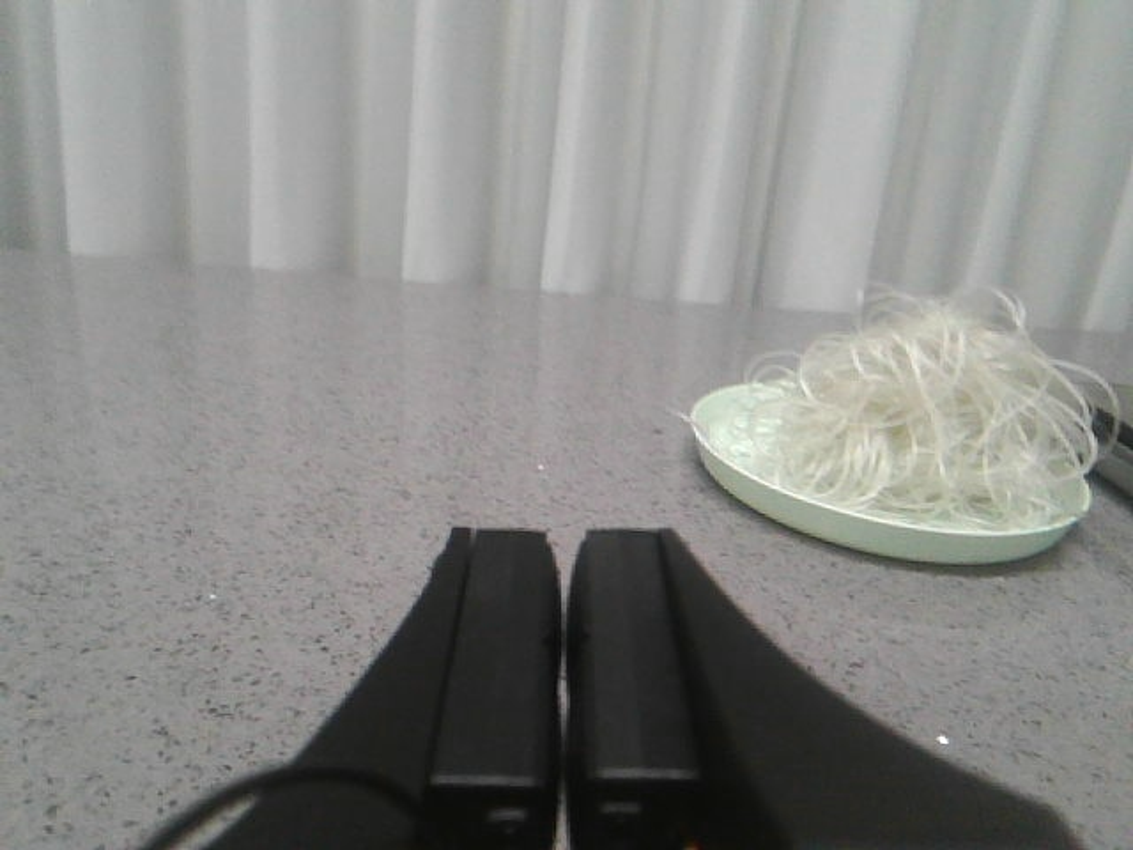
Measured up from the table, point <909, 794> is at 13 cm.
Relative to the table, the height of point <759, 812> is 12 cm.
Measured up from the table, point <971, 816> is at 13 cm.
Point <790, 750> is 12 cm above the table.
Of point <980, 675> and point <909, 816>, point <909, 816> is higher.
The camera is 17 cm above the table.
